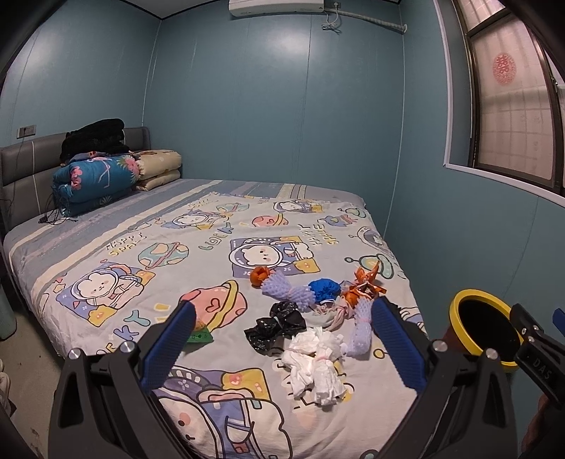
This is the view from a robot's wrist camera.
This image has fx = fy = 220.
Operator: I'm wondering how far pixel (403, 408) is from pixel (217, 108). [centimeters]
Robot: 225.8 cm
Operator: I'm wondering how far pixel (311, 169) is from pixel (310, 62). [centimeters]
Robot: 100.2 cm
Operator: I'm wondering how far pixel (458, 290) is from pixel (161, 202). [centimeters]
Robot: 163.5 cm
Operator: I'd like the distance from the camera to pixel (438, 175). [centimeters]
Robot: 93.3 cm
